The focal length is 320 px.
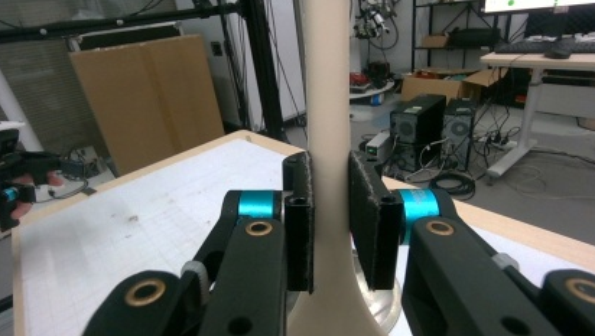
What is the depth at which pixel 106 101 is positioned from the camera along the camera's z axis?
71.15 inches

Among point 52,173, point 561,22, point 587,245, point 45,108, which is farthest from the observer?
point 45,108

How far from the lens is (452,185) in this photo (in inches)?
64.64

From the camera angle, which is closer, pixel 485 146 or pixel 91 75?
pixel 91 75

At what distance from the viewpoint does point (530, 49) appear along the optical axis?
130.6cm

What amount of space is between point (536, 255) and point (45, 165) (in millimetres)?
688

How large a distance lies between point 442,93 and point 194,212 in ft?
7.518

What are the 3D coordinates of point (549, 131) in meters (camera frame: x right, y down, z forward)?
(1.637, -0.235, 2.022)

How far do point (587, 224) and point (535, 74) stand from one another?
750 mm

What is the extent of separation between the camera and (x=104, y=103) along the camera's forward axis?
180.7 centimetres

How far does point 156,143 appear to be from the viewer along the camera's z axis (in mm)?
2017

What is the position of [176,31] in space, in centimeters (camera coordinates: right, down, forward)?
(-81.7, -93.2, 211.5)

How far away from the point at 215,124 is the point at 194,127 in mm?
156

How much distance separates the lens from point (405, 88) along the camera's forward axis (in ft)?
8.519

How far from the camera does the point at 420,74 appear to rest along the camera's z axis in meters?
2.702

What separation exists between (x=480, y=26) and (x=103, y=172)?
127.91 inches

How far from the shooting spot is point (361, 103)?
3012 millimetres

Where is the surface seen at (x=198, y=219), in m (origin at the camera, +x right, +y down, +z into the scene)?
(-0.171, 0.090, 0.543)

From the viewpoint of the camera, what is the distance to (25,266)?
49.4cm

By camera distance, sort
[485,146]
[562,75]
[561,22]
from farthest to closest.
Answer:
[485,146] → [562,75] → [561,22]

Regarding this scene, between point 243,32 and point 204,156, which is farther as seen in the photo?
point 243,32

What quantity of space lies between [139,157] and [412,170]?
1.686 meters

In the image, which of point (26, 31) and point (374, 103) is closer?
point (26, 31)
